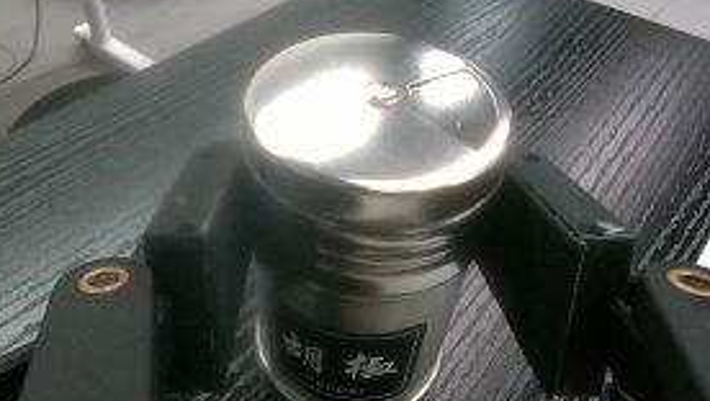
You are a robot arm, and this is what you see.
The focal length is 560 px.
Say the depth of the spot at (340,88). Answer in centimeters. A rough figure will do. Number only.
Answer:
8
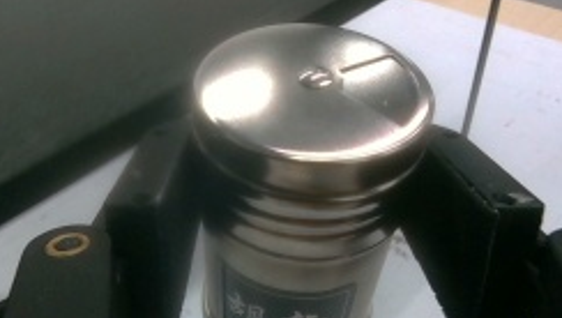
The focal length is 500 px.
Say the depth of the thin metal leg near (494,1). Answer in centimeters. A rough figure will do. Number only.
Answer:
35
